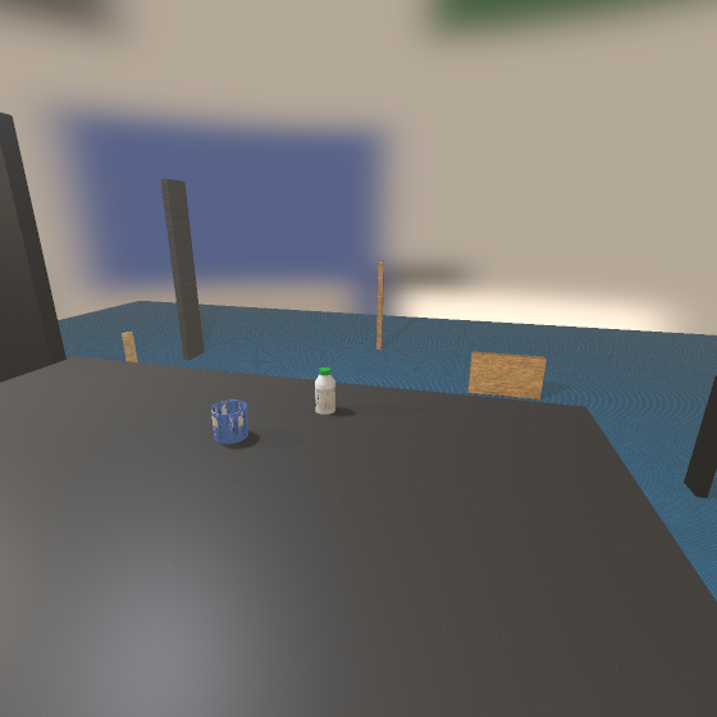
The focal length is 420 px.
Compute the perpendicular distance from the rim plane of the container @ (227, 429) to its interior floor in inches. 2.9
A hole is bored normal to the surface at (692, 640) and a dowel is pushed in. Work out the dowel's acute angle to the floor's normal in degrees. 0
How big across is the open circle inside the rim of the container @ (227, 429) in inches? 3.0
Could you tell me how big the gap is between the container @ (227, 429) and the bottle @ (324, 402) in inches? 7.6
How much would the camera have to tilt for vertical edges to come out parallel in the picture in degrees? 18
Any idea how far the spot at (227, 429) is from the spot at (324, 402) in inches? 10.3
